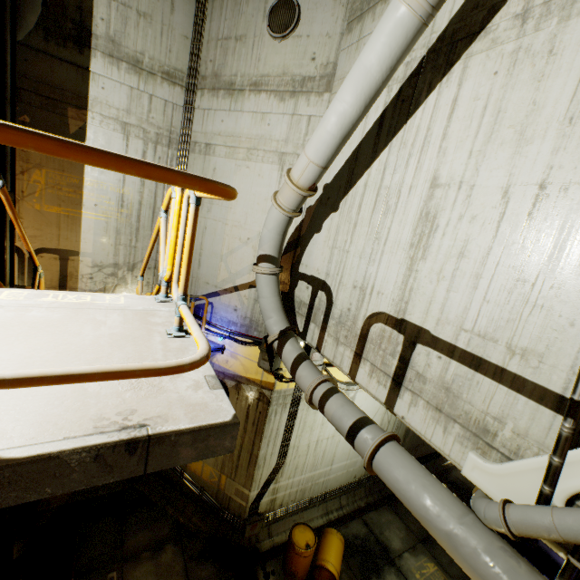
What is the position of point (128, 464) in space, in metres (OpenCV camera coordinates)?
(-0.82, 0.89, 1.47)

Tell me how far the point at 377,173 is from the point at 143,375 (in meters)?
4.75

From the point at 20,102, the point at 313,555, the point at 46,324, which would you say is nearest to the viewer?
the point at 46,324

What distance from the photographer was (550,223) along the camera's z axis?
115 inches

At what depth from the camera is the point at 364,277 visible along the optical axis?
16.4 feet

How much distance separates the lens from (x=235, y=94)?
711 centimetres

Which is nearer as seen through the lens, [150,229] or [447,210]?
[447,210]

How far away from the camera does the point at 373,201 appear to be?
195 inches

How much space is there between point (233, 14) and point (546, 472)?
9.98 metres

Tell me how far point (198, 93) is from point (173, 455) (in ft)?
28.3

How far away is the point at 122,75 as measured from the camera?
6.95 m

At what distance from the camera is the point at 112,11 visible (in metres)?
6.54

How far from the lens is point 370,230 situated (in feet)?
16.3

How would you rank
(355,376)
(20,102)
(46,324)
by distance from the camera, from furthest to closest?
(20,102), (355,376), (46,324)

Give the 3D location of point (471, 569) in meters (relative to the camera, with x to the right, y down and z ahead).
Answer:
(1.75, 2.69, 2.79)

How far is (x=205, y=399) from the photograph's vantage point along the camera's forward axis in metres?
1.89

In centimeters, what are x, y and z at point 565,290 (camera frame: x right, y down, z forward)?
(266, 0, 279)

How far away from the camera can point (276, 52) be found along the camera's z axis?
6.56 meters

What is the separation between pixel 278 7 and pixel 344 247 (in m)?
5.62

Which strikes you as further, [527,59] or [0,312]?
[527,59]

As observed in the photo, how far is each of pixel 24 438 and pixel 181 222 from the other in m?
1.95

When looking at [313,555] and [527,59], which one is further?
[313,555]

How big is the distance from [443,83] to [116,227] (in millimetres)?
7853
